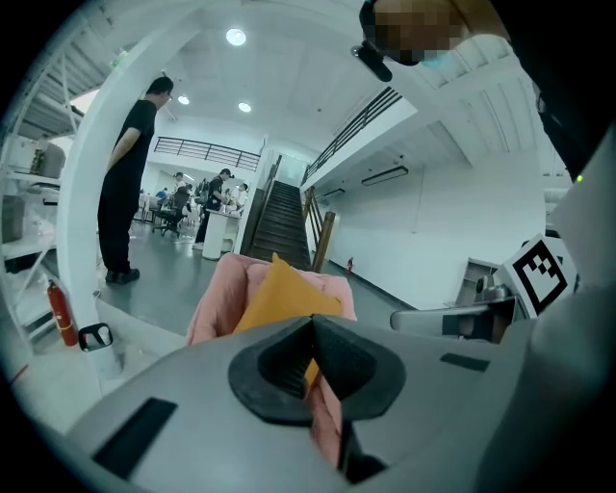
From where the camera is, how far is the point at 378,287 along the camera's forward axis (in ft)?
9.490

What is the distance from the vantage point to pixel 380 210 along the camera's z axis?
10.574ft

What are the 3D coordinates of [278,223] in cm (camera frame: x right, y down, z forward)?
(-77.4, -55.2, 363.0)

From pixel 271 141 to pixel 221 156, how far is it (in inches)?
85.42

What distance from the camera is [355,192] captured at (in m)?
4.243

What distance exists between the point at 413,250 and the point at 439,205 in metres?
0.908

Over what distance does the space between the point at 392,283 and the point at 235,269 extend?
2880mm

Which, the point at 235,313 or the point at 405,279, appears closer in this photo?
the point at 235,313

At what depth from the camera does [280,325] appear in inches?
3.60

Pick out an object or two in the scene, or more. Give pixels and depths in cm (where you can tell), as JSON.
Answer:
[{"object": "white column", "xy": [87, 193]}, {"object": "armchair", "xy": [223, 294], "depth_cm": 48.1}]

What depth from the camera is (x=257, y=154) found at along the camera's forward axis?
17.257 ft

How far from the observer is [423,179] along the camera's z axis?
7.274 feet

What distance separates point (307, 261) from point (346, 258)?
1.553 meters

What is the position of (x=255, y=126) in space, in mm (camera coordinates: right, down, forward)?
(-2223, -4942, 4863)

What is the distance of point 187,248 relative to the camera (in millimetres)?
2206

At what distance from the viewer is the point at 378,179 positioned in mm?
2719

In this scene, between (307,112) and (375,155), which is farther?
(307,112)

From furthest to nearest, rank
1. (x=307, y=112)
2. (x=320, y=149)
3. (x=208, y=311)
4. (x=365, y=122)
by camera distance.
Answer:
(x=320, y=149) → (x=307, y=112) → (x=365, y=122) → (x=208, y=311)
